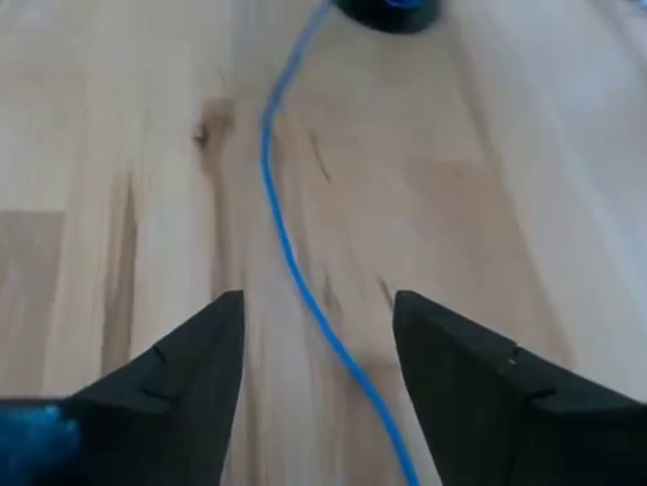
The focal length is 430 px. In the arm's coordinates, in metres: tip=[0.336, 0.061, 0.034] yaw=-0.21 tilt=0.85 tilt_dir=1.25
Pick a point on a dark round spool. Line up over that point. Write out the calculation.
Dark round spool: pixel (391, 19)
Going straight down, the gripper lands at: (298, 349)
Offset right in the picture ~ 0.054 m
Offset up in the picture ~ 0.179 m
Picture right, in the arm's axes = (cos(yaw), sin(yaw)) = (cos(-0.21), sin(-0.21)) = (0.978, -0.208)
Picture up, in the arm's axes = (-sin(yaw), cos(yaw)) = (0.208, 0.978)
Move = offset right * picture right + offset up * picture up = 0.054 * (0.978, -0.208) + 0.179 * (0.208, 0.978) = (0.090, 0.164) m
Goal = tip + move = (0.336, 0.061) + (0.090, 0.164) = (0.426, 0.225) m
Distance to move = sqrt(0.090**2 + 0.164**2) = 0.187 m
Lined up before moving (within 0.02 m)? 0.187 >= 0.02, so no
